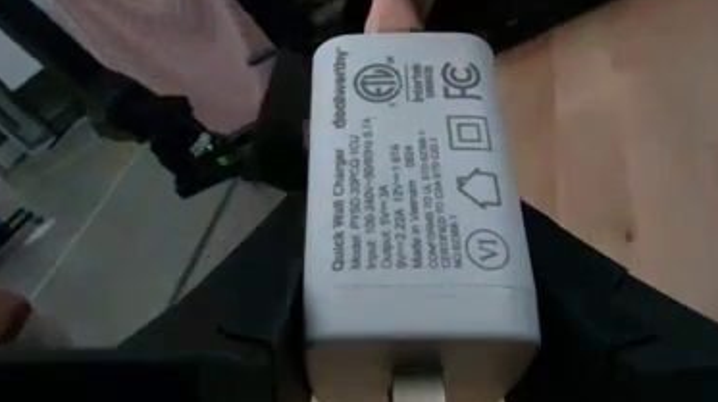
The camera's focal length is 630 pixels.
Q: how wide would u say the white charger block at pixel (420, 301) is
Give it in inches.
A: Best guess: 1.0 inches.
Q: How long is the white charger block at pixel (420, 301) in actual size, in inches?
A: Maybe 1.8 inches.
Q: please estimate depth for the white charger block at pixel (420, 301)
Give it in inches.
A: It's 2.8 inches away.
